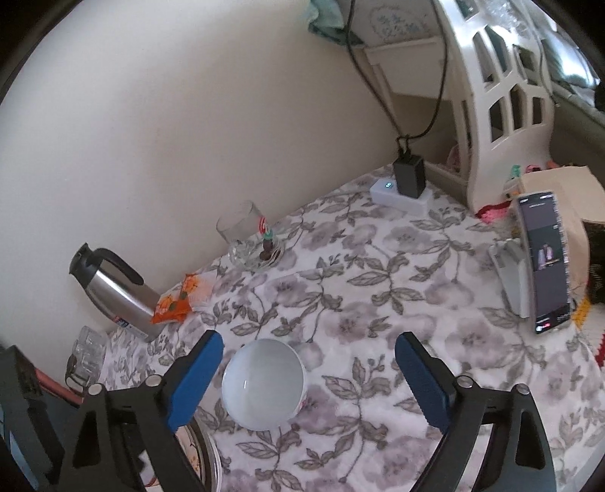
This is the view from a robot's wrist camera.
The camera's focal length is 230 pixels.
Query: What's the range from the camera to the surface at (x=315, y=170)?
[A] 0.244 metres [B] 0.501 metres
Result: [B] 0.501 metres
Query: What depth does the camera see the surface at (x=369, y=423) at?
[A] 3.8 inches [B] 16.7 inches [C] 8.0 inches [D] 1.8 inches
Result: [C] 8.0 inches
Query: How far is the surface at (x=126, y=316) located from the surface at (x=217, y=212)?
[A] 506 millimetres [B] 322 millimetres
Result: [B] 322 millimetres
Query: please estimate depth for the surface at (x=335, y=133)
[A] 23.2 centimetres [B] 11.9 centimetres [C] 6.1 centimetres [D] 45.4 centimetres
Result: [D] 45.4 centimetres
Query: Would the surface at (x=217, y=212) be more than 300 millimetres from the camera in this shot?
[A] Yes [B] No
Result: [A] Yes
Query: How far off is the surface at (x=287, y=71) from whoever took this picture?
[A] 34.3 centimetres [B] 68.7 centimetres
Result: [A] 34.3 centimetres
